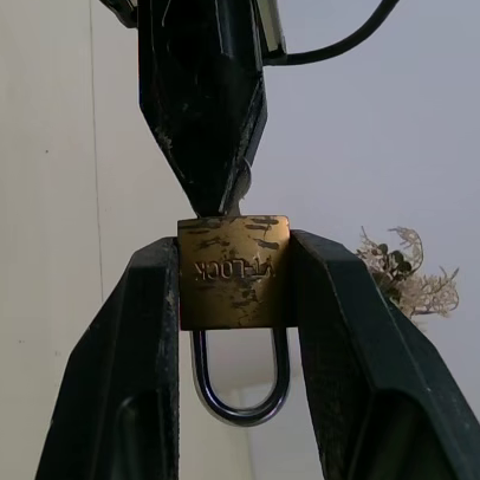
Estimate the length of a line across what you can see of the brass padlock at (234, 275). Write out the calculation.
Real span ≈ 2.2 cm
Edge pixels: (233, 217), (236, 328)
Apparent span = sqrt((236 - 233)^2 + (328 - 217)^2) = 111 px
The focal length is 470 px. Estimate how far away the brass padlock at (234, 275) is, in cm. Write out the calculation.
Depth = focal length * real span / apparent span = 470 * 2.2 / 111 = 9.3 cm
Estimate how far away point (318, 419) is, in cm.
7.5
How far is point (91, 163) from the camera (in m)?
0.38
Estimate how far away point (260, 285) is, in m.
0.09
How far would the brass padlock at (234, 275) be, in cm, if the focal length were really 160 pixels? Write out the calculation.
Depth = focal length * real span / apparent span = 160 * 2.2 / 111 = 3.2 cm
